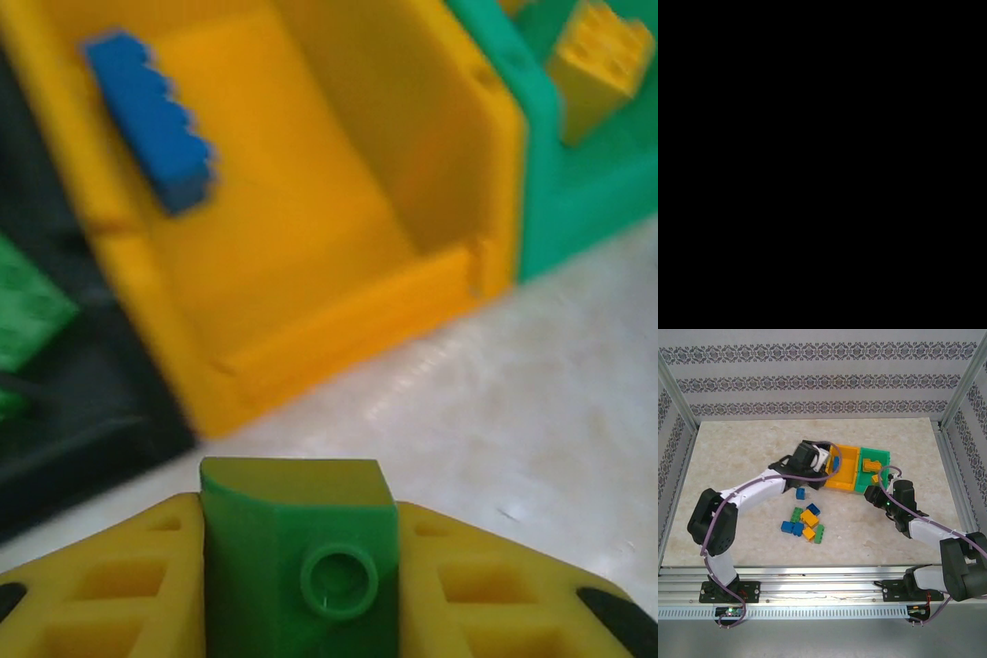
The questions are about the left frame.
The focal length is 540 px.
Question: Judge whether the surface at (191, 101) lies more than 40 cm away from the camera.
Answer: no

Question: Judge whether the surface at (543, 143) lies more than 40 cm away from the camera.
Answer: no

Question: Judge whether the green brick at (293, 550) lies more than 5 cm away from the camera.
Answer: yes

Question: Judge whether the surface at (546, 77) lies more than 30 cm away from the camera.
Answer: no

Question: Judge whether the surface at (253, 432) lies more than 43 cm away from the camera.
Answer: no

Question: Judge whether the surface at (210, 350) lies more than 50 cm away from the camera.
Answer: no

